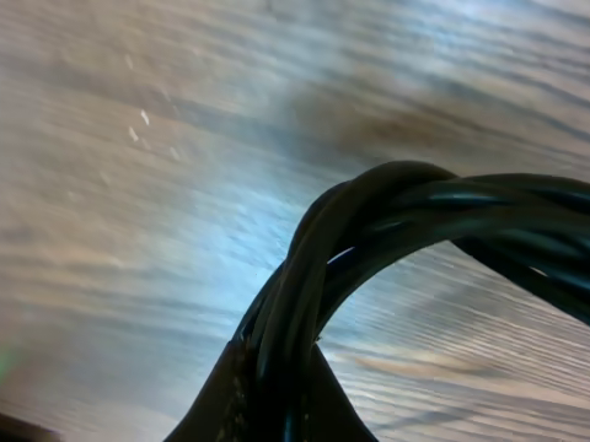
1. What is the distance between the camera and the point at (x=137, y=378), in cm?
25.2 centimetres
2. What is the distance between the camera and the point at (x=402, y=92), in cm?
15.1 centimetres
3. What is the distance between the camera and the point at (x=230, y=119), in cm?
16.6 centimetres
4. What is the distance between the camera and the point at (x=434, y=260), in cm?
18.1 centimetres
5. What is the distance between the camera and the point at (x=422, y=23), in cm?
14.0 centimetres
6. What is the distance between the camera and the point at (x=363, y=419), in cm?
23.6 centimetres
